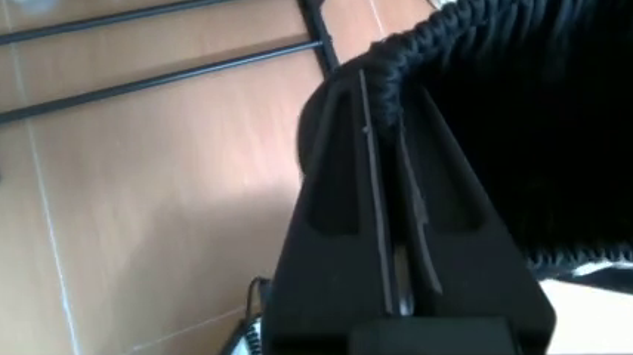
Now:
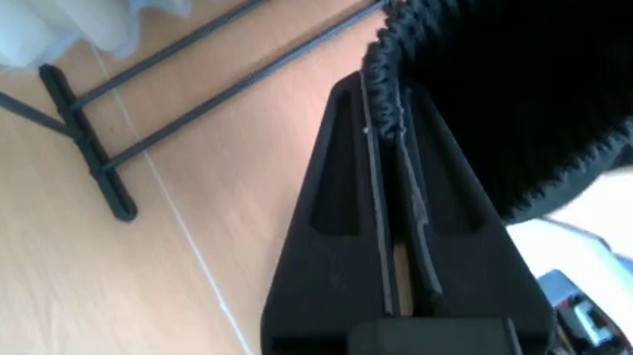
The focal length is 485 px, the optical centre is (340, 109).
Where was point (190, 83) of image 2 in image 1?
[100, 63]
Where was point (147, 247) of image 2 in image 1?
out of view
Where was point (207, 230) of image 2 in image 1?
[73, 219]
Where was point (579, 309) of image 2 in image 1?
out of view
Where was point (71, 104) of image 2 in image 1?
out of view
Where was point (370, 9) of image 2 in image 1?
[300, 47]
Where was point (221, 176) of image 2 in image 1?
[104, 167]
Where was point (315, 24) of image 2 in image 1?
[247, 43]
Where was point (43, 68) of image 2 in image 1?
out of view
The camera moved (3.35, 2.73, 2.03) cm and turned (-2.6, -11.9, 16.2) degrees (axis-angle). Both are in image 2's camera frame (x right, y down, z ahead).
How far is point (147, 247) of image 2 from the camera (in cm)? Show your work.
Same point in image 1: out of view, so can't triangulate
Depth by eye ≈ 101.0 cm
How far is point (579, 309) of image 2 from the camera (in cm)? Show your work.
Same point in image 1: out of view, so can't triangulate
Depth by eye ≈ 81.4 cm
